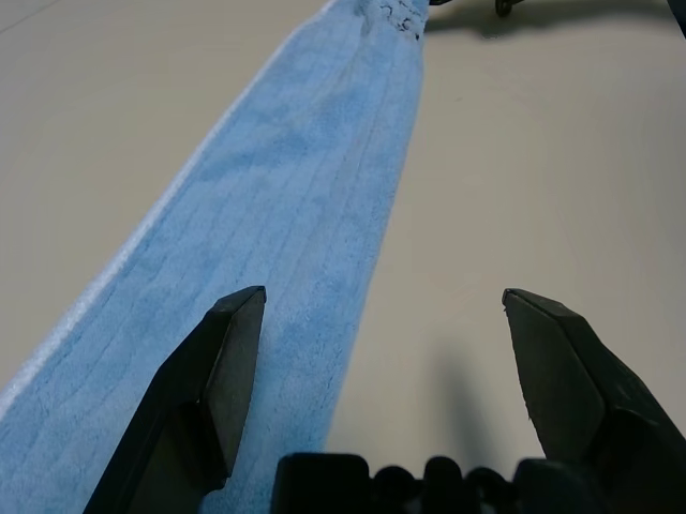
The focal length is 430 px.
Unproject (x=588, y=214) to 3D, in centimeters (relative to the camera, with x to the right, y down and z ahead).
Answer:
(12.2, -2.2, 20.8)

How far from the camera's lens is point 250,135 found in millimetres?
252

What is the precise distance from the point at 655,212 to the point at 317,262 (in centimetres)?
16.8

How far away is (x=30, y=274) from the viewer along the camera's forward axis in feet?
0.68

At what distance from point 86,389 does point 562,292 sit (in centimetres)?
19.9

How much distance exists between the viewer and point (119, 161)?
10.27 inches

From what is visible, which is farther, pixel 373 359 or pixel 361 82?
pixel 361 82

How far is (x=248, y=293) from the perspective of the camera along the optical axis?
0.12 metres

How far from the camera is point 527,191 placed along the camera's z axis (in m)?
0.22

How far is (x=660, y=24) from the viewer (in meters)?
0.32

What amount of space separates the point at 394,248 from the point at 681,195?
0.491 feet

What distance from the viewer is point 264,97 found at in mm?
278

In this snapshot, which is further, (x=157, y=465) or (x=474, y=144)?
(x=474, y=144)

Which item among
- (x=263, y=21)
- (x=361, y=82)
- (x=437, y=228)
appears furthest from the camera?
(x=263, y=21)

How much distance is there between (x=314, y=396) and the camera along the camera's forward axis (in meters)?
0.16

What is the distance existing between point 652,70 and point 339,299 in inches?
10.97

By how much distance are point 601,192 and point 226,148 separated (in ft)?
0.68

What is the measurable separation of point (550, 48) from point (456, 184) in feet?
0.57

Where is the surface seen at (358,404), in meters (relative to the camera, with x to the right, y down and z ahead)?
(0.005, 0.054, 0.158)

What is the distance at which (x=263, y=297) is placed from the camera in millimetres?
126

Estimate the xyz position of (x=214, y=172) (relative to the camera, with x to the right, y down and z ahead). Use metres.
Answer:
(-0.072, -0.048, 0.233)

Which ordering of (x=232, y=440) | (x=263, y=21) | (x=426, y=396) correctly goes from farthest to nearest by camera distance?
(x=263, y=21) > (x=426, y=396) > (x=232, y=440)

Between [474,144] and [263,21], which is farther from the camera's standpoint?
[263,21]
